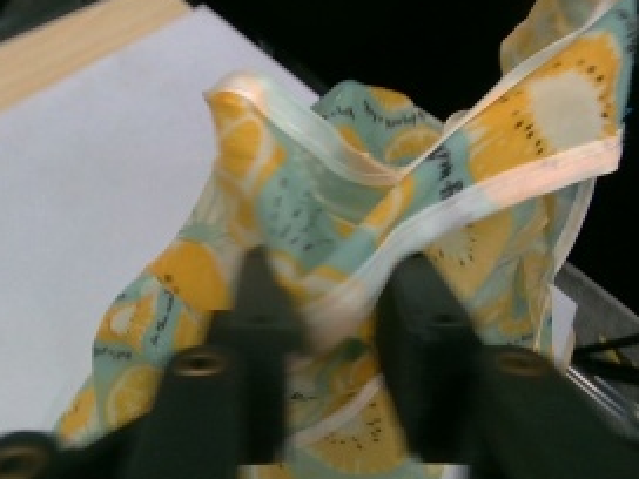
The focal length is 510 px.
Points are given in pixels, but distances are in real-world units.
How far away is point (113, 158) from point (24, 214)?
0.083 m

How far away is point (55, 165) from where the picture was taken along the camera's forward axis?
0.370 metres

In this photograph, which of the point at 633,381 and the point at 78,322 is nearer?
the point at 78,322

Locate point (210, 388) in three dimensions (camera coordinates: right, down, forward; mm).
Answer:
(-14, 19, 65)

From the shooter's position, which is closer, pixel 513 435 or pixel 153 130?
pixel 513 435

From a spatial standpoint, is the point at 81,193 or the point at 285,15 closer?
the point at 81,193

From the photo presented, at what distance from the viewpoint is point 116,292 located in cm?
34.5

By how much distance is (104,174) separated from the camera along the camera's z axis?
0.384m

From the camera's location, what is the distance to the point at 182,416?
0.196 feet

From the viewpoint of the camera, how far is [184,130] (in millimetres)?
440

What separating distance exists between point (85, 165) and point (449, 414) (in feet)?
1.216

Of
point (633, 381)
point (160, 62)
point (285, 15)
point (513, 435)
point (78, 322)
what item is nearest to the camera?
point (513, 435)

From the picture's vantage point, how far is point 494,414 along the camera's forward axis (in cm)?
6.6

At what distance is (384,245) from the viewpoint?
10.4 cm

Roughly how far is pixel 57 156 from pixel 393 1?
78.9 cm

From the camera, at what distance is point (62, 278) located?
333 millimetres

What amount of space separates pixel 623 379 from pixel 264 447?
5.888 feet

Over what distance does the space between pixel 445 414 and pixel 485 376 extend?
0.53 inches

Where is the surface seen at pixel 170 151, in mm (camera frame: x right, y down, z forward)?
(-126, -74, 423)

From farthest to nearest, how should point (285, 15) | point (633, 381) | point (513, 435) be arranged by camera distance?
point (633, 381), point (285, 15), point (513, 435)

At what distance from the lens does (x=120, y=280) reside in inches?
13.77

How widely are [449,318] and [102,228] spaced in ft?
1.090

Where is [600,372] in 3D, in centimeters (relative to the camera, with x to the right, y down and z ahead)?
(87.3, 41.6, 164.2)
